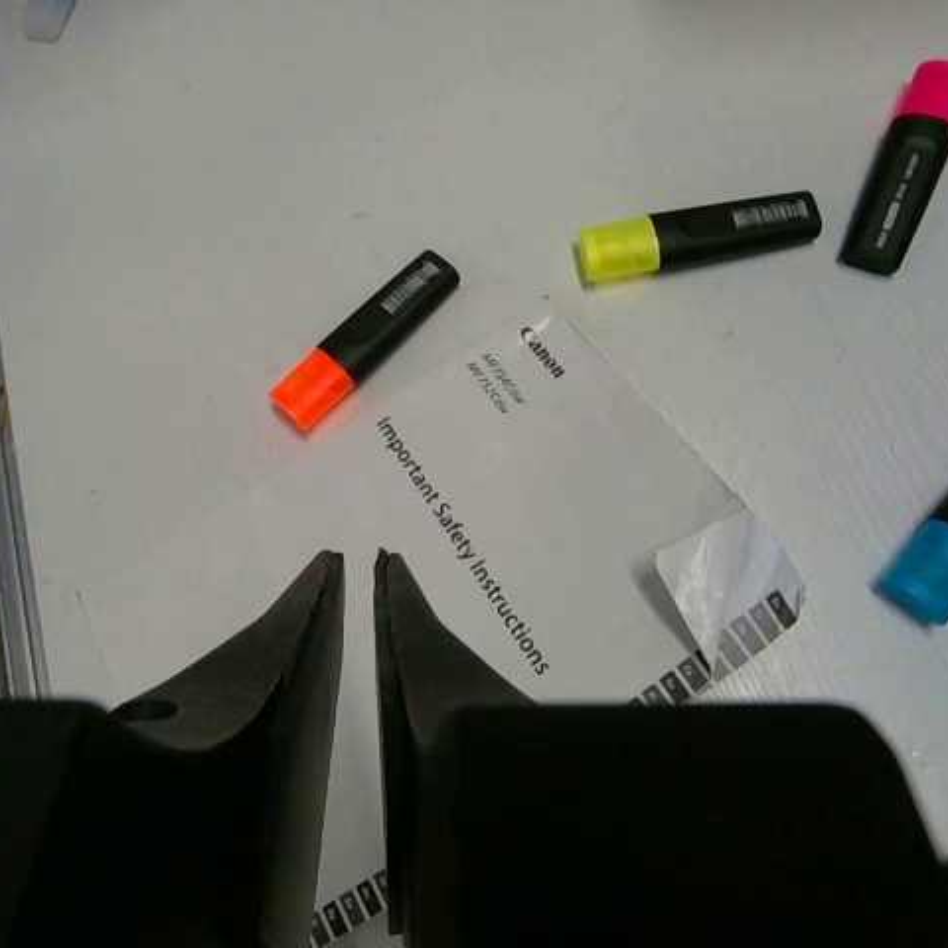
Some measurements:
In this picture, the orange-capped marker @ 354,350 is left of the gripper or right?
left
Which one are the fingertips closer to: the booklet or the yellow cap @ 621,247?
booklet
How far must the jaws travel forward to reach the level of the orange-capped marker @ 354,350? Use cm. Leave out the unit.
19.2
